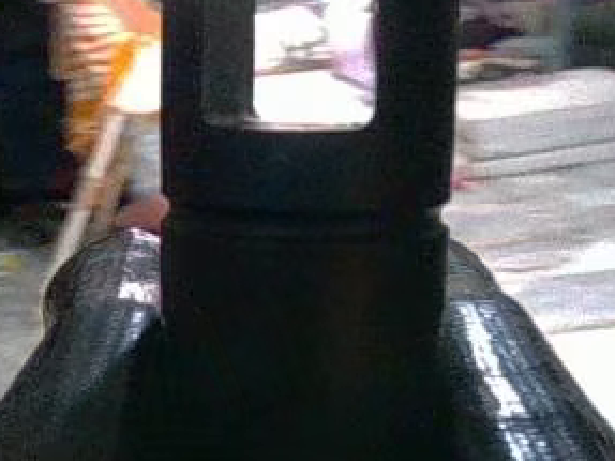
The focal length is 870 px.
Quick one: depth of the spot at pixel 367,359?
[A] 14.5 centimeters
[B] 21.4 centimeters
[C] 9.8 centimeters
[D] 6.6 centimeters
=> [D]
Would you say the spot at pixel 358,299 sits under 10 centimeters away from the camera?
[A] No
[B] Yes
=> [B]
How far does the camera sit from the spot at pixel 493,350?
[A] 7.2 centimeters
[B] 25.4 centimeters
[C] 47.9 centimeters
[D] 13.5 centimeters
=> [A]
